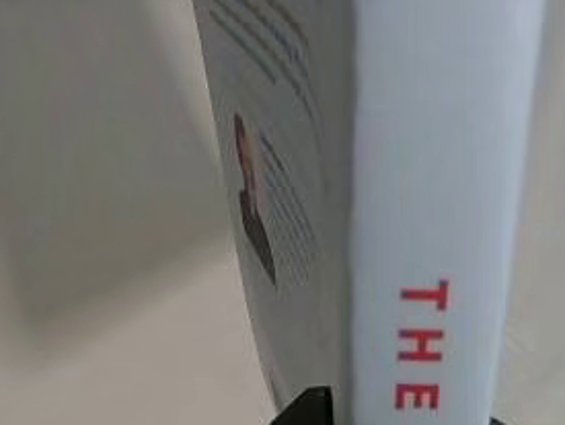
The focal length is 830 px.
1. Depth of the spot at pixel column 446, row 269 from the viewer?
6.1 cm.
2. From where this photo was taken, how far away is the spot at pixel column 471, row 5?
5.7 cm.
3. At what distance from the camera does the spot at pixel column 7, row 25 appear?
30.5 cm.
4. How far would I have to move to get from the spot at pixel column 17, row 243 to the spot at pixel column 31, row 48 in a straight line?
7.1 cm.
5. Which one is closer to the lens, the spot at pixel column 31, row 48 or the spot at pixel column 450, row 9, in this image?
The spot at pixel column 450, row 9.
